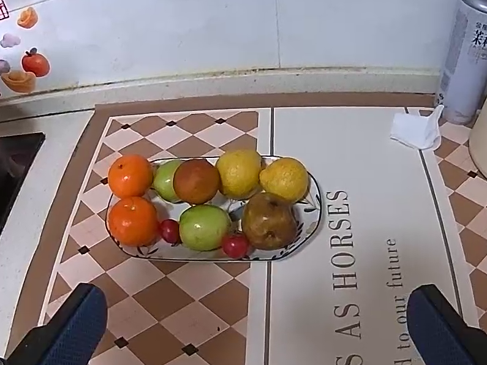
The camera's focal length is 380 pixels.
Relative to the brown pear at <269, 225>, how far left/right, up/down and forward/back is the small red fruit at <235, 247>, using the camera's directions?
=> 1.5 inches left, 1.0 inches down and 0.3 inches forward
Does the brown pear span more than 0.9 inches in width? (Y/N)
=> Y
